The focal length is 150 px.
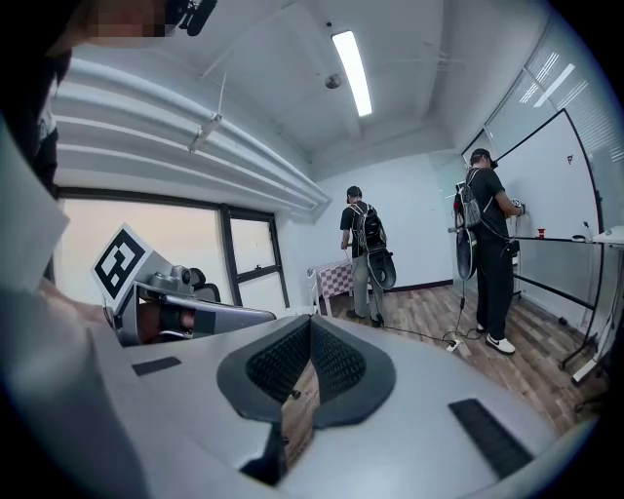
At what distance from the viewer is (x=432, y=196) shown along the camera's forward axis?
2.079 meters

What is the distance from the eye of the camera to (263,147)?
3.724 ft

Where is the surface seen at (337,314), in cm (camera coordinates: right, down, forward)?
(39.1, 106.5, 217.4)

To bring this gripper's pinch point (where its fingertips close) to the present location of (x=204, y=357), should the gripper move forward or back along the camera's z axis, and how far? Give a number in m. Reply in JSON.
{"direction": "back", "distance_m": 0.052}

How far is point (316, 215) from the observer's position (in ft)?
10.129

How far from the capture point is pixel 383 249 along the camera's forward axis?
1.571 meters

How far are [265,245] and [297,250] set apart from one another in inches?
21.62

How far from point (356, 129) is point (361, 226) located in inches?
85.65

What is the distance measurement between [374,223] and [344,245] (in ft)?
1.492

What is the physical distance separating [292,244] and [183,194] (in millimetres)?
1599

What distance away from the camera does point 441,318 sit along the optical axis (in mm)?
1331

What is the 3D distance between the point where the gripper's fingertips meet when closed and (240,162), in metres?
1.474

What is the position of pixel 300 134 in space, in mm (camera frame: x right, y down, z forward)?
(-242, -2232, 2528)

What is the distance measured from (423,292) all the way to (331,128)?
3.490 m

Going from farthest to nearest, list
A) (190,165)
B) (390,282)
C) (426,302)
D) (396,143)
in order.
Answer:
(396,143) → (426,302) → (390,282) → (190,165)

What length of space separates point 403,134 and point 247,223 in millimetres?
3286

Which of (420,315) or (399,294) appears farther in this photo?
(399,294)

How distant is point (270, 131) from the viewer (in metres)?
2.051

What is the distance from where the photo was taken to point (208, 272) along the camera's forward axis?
1.331 m

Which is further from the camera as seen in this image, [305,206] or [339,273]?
[305,206]

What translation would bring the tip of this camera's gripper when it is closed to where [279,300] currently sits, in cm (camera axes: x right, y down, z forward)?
(-52.4, 80.5, 211.5)

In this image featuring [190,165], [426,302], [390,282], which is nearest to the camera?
[190,165]

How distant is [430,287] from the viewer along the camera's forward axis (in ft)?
7.221

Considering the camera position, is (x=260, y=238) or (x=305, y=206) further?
(x=305, y=206)

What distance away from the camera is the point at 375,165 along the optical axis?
2504 millimetres

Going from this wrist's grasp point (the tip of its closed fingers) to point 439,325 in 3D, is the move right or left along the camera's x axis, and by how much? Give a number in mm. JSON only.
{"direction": "right", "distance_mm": 1432}

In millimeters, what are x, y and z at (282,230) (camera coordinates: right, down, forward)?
(-502, -264, 2370)
